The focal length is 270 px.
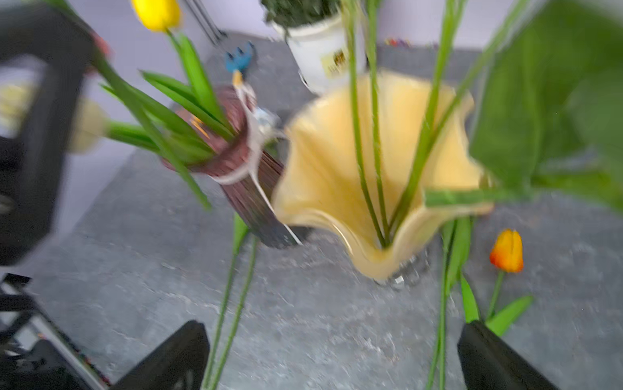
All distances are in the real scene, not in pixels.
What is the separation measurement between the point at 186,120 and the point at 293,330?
27.2 cm

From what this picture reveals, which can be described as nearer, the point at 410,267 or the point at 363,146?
the point at 363,146

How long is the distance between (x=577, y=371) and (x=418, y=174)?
0.833 feet

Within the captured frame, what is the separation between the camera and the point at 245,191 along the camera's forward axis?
1.012ft

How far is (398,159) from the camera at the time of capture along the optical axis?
0.24 metres

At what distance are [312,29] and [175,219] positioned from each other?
1.303 ft

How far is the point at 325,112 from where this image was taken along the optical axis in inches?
8.44

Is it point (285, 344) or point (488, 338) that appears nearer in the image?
point (488, 338)

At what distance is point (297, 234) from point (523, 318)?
0.28 metres

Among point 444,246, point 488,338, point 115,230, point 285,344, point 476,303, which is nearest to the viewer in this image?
point 488,338

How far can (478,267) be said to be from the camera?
0.32 m

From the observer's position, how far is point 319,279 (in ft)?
1.26

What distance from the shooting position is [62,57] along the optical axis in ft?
0.28

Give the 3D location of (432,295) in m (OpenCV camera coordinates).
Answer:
(0.151, 0.115, 0.328)

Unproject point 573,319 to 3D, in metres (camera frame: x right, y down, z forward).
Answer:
(0.282, 0.125, 0.273)

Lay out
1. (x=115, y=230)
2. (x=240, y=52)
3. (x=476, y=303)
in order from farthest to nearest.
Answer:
(x=240, y=52) → (x=115, y=230) → (x=476, y=303)

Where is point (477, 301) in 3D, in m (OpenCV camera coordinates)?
(0.197, 0.117, 0.309)

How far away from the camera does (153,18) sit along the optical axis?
8.96 inches

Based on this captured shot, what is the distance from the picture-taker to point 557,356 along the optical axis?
0.871ft

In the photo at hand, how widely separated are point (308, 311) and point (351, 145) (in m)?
0.23

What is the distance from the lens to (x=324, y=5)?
0.41 m

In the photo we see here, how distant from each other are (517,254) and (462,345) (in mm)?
266

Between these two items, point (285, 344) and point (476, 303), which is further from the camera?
point (285, 344)
